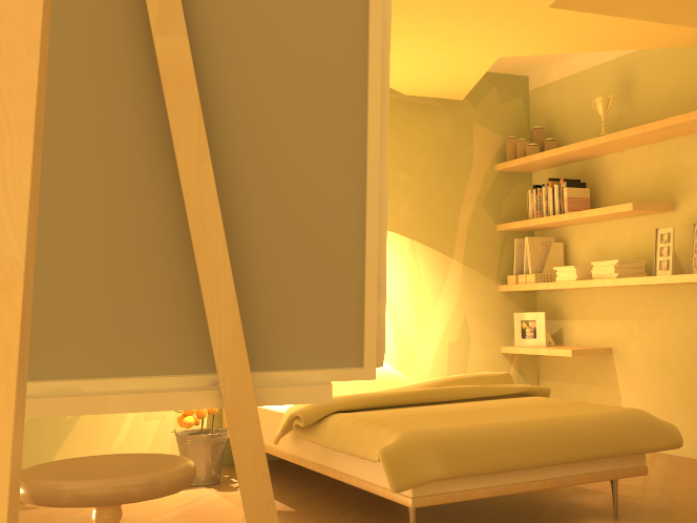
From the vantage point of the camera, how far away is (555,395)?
19.7ft

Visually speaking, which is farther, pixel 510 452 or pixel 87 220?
pixel 510 452

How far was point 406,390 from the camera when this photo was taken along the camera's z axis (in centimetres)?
403

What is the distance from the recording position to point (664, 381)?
16.7 ft

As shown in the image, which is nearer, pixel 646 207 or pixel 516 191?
pixel 646 207

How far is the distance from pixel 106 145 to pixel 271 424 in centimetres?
316

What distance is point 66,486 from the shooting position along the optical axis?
1751mm

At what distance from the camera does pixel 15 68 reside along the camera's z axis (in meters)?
1.00

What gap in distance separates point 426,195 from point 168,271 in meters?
4.48

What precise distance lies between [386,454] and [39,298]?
6.07 feet

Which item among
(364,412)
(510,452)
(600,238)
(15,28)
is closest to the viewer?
(15,28)

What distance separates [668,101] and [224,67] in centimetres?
413

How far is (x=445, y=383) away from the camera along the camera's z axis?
4442mm

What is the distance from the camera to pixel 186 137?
55.2 inches

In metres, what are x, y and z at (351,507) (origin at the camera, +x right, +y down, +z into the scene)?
(0.01, 1.05, 4.02)

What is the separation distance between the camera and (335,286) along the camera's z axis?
1556 mm

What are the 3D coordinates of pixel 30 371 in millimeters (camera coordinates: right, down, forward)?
(-497, 172, 1504)

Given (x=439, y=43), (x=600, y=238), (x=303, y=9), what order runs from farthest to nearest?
(x=600, y=238) → (x=439, y=43) → (x=303, y=9)

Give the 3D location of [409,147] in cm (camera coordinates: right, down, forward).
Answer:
(39, -72, 587)

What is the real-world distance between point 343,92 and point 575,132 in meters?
4.57

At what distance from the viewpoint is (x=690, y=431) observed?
4.91 metres

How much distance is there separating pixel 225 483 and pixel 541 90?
3.27m

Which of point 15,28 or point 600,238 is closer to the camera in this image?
point 15,28
